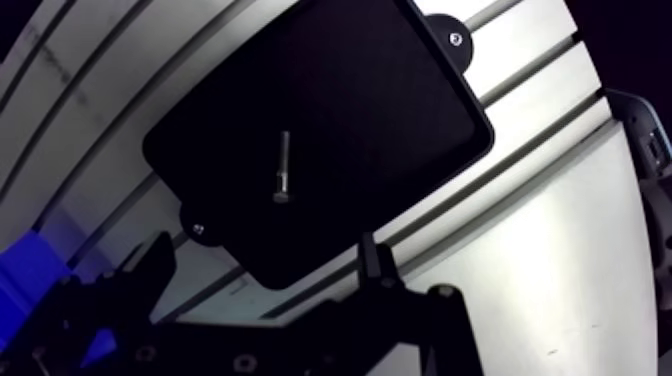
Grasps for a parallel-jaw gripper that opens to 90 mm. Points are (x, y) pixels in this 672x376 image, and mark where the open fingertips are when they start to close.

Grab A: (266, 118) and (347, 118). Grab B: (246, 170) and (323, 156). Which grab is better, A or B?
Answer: B

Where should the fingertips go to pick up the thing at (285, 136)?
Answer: [[255, 165], [315, 173]]

